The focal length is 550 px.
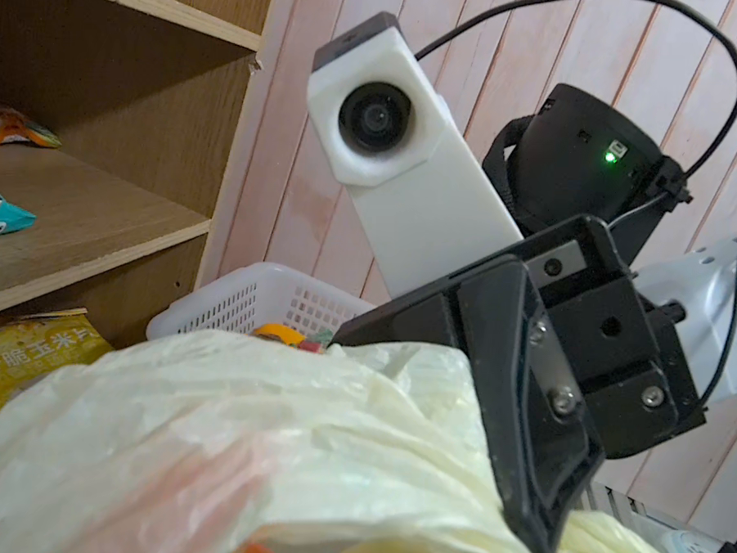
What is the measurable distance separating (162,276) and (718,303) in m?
0.438

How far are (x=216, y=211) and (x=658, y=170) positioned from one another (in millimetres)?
366

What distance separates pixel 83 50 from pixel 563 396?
0.486 m

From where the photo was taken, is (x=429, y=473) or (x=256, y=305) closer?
(x=429, y=473)

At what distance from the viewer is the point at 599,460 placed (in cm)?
16.8

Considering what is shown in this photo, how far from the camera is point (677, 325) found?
26.6 centimetres

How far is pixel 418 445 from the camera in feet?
0.356

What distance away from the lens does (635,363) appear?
177mm

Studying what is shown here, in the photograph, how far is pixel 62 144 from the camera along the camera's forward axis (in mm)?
502

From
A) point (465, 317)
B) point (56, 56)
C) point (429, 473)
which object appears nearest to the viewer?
point (429, 473)

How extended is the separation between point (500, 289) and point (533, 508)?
6.3cm

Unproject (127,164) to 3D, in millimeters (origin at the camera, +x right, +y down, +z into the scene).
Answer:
(-214, -92, 495)

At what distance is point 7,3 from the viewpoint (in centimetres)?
48.2

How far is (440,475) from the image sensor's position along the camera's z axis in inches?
4.12

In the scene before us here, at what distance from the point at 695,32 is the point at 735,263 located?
417 mm

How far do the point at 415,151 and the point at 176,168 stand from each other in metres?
0.377

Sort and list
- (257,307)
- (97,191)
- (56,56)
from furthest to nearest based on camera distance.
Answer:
(257,307), (56,56), (97,191)

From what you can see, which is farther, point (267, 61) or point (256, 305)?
point (267, 61)

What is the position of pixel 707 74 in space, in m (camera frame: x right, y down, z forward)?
(0.364, -0.202, 0.582)

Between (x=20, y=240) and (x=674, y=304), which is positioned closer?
(x=674, y=304)

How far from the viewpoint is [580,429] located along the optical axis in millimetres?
163

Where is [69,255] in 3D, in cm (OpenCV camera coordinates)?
(-17.9, -1.1, 33.5)

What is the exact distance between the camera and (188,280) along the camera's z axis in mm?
509
